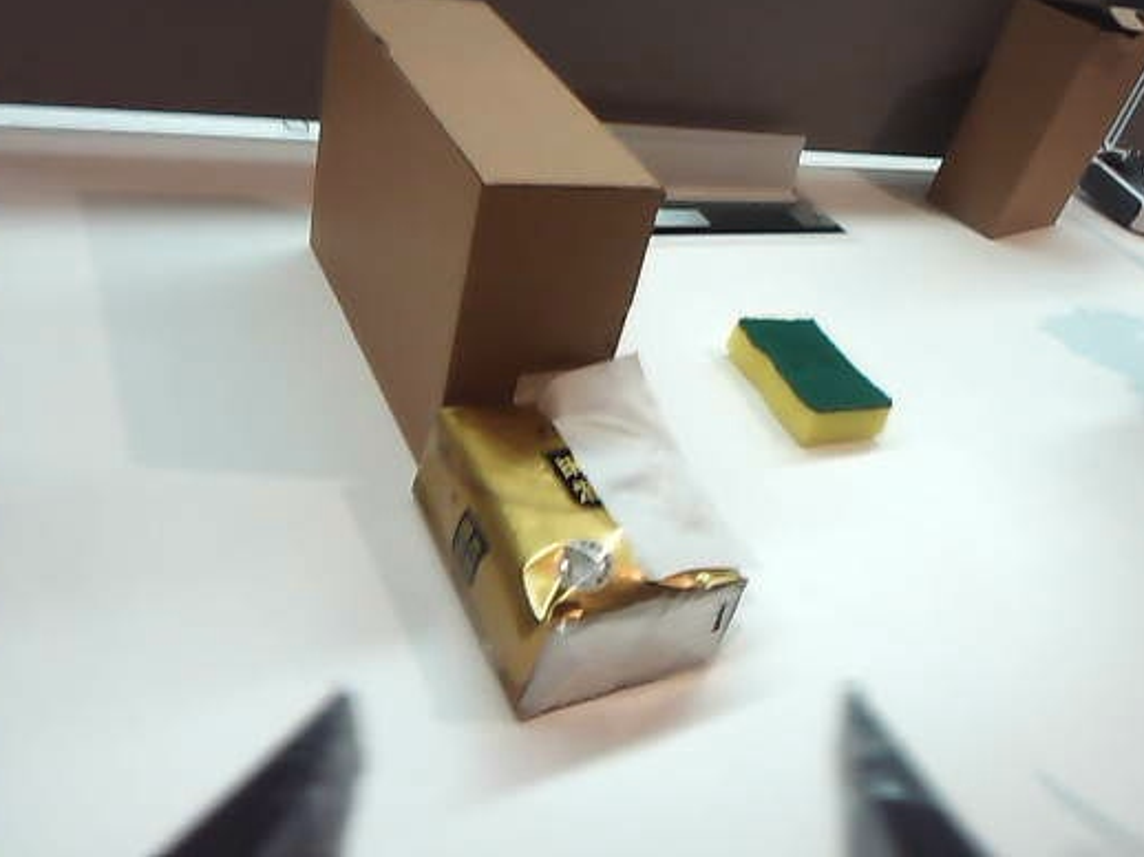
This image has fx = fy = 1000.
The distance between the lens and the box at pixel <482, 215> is 425 millimetres.
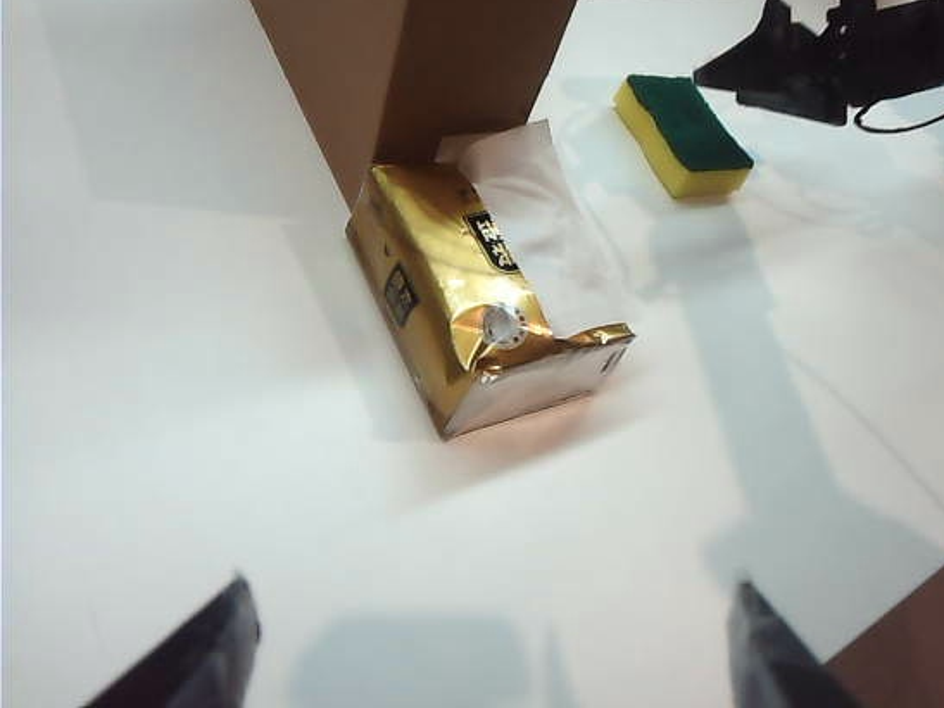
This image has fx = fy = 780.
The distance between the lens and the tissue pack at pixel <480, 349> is 360 millimetres.
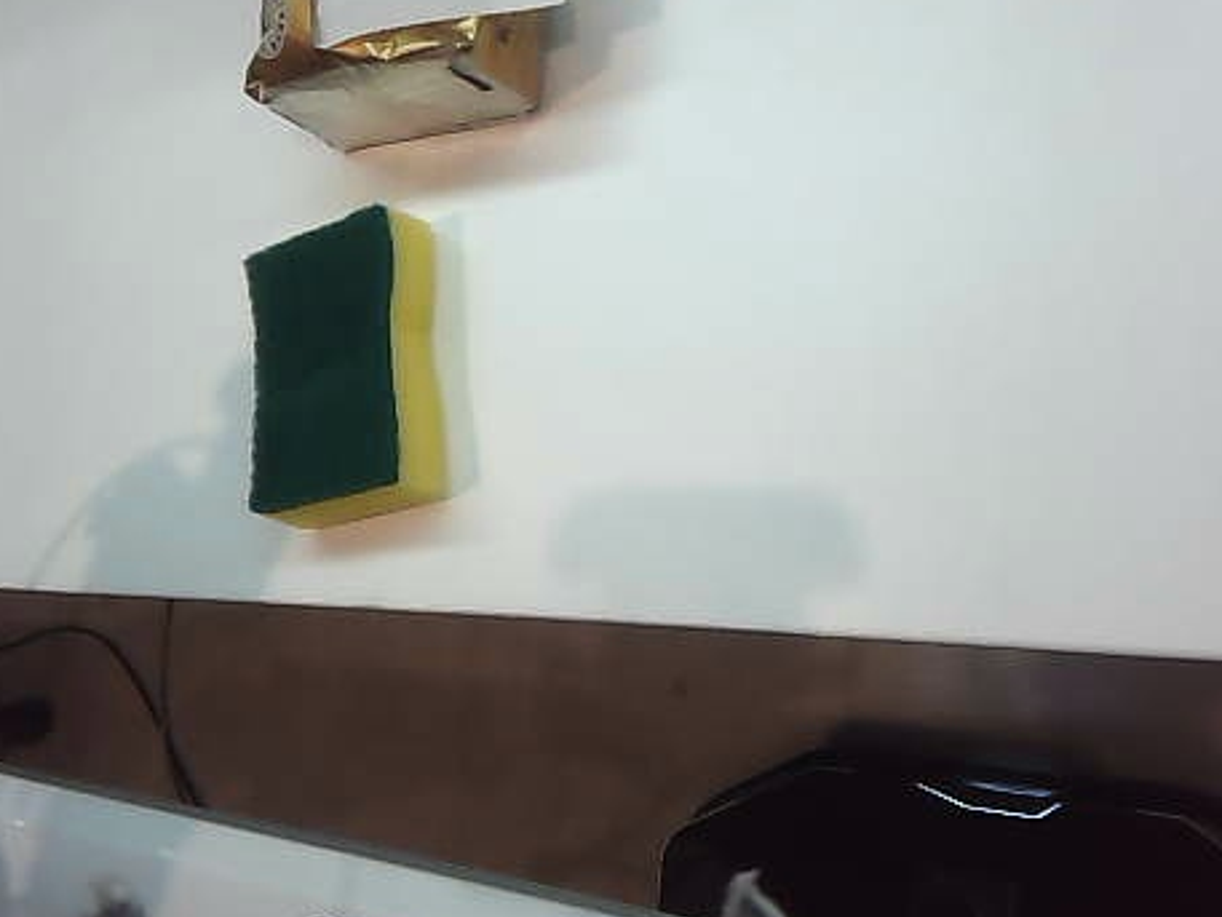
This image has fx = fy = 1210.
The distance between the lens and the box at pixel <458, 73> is 406 millimetres.
